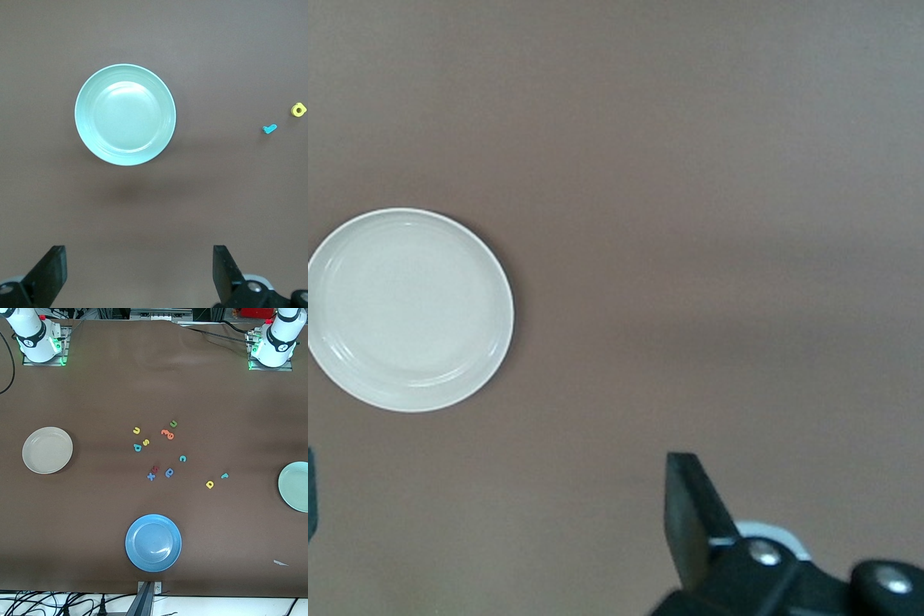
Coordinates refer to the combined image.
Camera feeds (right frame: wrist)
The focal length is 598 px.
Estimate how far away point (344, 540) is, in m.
0.64
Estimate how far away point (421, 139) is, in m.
0.54
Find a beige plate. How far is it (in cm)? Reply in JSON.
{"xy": [405, 310], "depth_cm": 57.2}
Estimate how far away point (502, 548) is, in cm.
63.7
